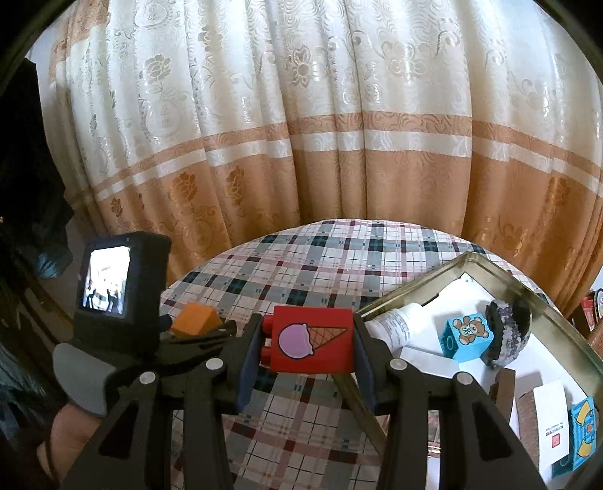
Say the depth of the red block at [313, 339]. Report lengths in mm. A rough figure will do. Tell me briefly. It's 97 mm away.
quick check: the orange block at [196, 320] or the blue block at [467, 337] closer to cam? Tell me briefly. The blue block is in front.
Find how much deeper point [375, 225] is than the white tube at [400, 324] in this image. Report lengths in mm. A rough figure will do. Tell me briefly. Approximately 190 mm.
Is it point [382, 409] or the beige curtain at [339, 132] that's farther from the camera? Tell me briefly. That would be the beige curtain at [339, 132].
distance camera point [481, 354]
Report lengths in mm. A rough figure will do. Tell me briefly. Estimated at 151 mm.
depth from camera for point [117, 171]
Report lengths in mm. A rough figure will do. Tell me briefly. About 570 mm.
distance from camera to point [470, 121]? Report lengths in mm. A rough figure will do. Tell me briefly. Around 233 mm.
